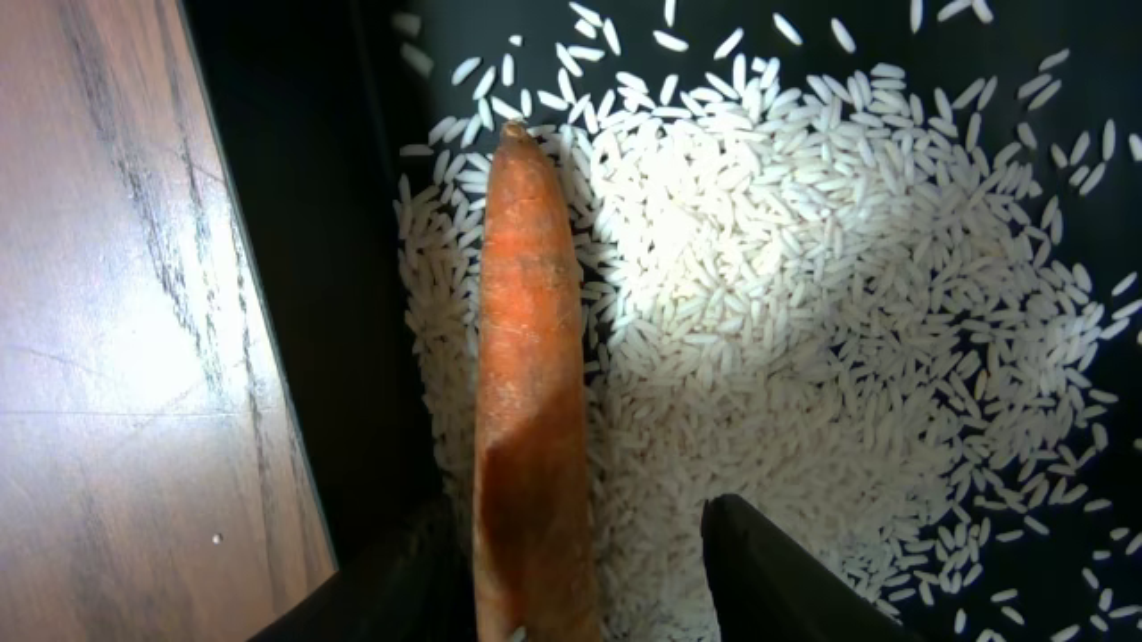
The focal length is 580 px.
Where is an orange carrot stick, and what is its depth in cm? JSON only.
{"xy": [532, 562], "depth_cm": 10.6}
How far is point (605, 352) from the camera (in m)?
0.12
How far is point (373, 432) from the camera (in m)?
0.10
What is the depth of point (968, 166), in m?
0.12
